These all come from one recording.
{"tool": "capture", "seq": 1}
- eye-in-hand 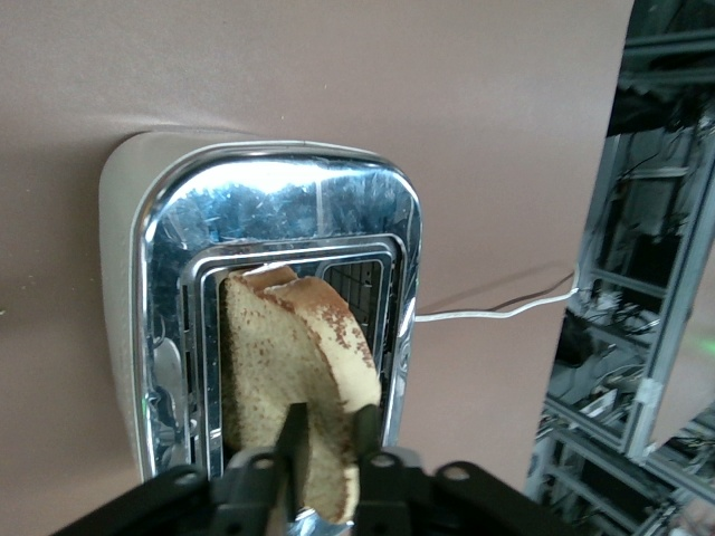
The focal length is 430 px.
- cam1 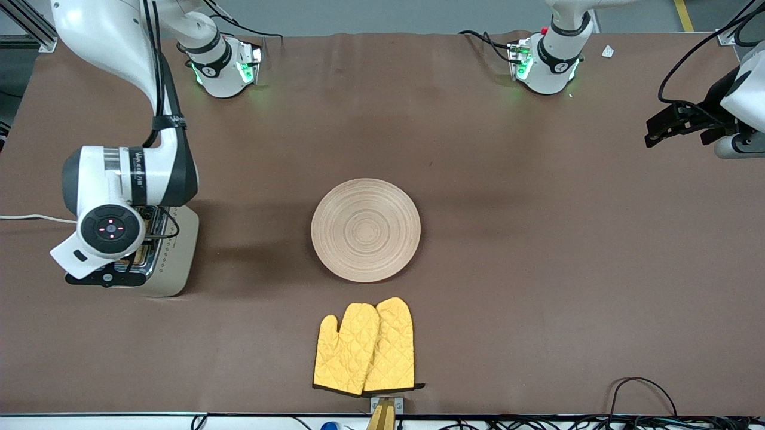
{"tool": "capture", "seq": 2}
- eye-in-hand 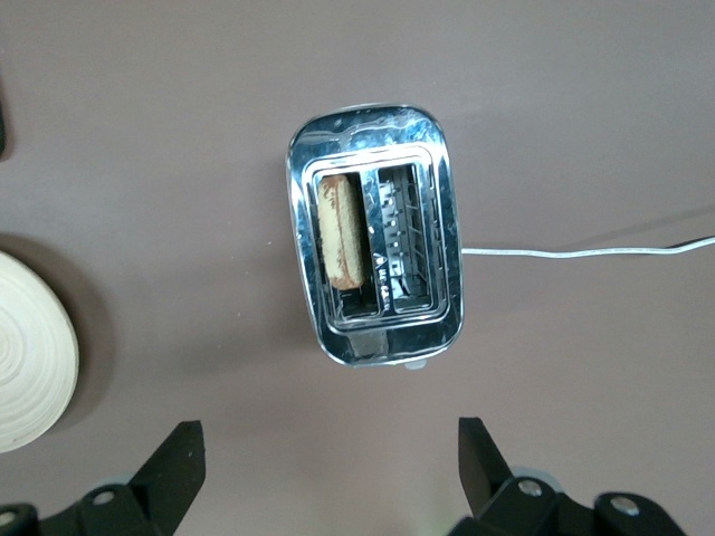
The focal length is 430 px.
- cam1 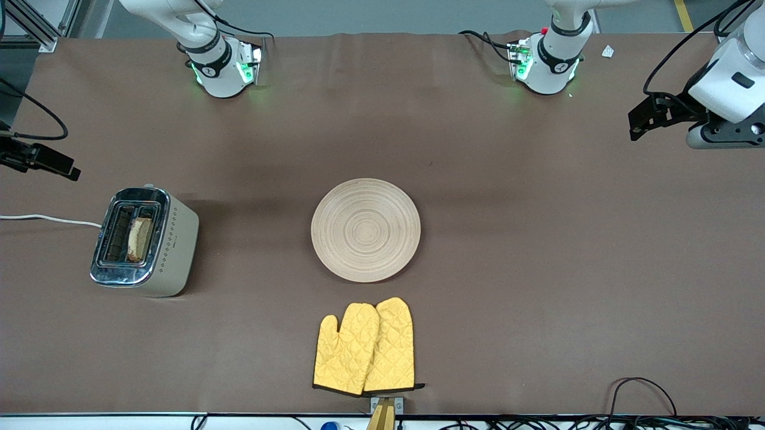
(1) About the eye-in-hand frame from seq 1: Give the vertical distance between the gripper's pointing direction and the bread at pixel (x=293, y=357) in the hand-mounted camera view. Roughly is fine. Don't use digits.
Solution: Up twenty-eight millimetres.
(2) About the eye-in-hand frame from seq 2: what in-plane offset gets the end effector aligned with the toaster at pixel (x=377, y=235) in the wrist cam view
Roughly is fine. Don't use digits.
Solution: Right twenty-nine millimetres and up sixty-four millimetres.
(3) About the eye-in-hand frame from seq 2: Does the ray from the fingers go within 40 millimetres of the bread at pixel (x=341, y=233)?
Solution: No.
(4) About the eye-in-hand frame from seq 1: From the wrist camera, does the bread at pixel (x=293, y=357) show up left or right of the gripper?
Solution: Left.
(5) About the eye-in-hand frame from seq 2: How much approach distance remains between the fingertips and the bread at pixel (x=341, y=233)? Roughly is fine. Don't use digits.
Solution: Two hundred fifty-four millimetres.
